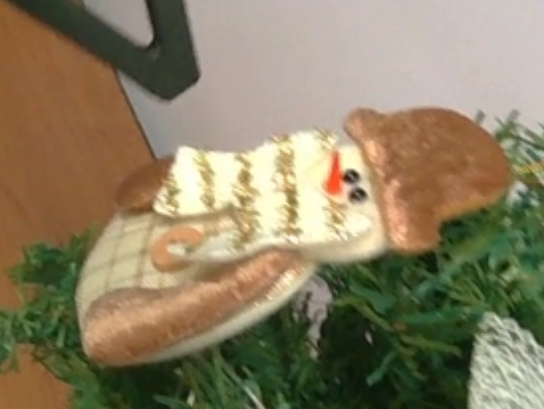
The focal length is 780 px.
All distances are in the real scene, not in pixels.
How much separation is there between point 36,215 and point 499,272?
1.480 feet

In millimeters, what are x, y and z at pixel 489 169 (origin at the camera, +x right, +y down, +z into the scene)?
(53, -8, 192)

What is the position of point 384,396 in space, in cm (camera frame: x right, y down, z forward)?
(3.7, 6.3, 25.7)

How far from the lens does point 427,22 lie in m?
0.64

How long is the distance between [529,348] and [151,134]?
0.65 meters

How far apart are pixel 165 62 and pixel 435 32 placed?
0.43 m

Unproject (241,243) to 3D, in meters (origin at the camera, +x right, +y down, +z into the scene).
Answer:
(-0.008, 0.009, 0.191)

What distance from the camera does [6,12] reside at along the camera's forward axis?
73.9 centimetres

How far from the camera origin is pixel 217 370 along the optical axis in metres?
0.20

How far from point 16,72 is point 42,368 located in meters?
0.30

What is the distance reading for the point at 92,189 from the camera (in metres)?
0.67

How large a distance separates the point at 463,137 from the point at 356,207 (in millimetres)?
33

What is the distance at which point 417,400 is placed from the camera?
0.23 metres

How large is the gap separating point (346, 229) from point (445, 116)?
0.05 metres

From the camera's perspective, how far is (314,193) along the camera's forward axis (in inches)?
7.89

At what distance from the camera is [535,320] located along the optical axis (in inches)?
8.57

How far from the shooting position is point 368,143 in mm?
212

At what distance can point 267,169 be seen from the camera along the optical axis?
0.693 feet
